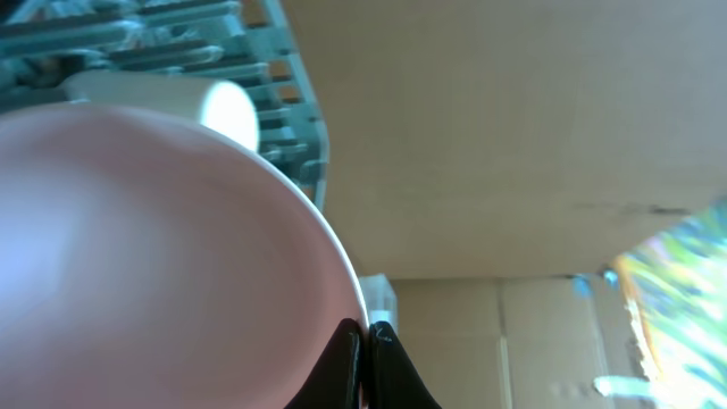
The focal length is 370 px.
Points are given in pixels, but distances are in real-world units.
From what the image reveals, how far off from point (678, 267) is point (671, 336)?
0.222 meters

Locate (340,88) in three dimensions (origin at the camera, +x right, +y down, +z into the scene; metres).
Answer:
(-0.032, -0.151, 0.473)

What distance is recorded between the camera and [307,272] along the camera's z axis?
0.418ft

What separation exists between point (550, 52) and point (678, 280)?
117.8 centimetres

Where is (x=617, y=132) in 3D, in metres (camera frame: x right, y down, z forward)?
(0.364, -0.106, 0.527)

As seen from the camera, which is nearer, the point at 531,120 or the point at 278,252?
the point at 278,252

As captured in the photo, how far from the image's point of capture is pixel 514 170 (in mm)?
635

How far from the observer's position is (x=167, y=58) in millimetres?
259

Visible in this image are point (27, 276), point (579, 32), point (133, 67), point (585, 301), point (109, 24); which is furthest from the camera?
point (585, 301)

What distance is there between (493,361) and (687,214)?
73.1 cm

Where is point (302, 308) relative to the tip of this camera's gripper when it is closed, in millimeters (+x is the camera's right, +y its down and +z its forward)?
(-21, 3, 36)

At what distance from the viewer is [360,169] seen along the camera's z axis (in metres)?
0.654

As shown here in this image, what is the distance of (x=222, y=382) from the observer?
0.139m

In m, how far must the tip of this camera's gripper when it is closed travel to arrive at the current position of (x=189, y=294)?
0.078

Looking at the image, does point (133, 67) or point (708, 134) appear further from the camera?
point (708, 134)

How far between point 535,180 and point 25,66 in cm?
67.4

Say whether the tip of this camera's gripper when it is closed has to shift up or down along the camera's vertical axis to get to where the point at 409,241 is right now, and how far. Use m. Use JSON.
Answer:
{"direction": "down", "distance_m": 0.061}

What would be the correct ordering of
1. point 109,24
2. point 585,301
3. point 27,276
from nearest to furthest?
point 27,276 → point 109,24 → point 585,301

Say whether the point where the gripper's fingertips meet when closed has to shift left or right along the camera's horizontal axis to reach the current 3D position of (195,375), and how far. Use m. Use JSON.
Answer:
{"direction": "left", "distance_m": 0.063}

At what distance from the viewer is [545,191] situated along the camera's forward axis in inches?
27.52

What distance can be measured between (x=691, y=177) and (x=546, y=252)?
1.406 ft

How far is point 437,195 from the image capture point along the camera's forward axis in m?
0.731

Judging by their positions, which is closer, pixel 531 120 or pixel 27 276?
pixel 27 276

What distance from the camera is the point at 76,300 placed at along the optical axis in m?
0.129

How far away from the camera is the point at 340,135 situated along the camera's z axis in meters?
0.568

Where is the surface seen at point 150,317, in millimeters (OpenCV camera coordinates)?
(-81, 42, 138)
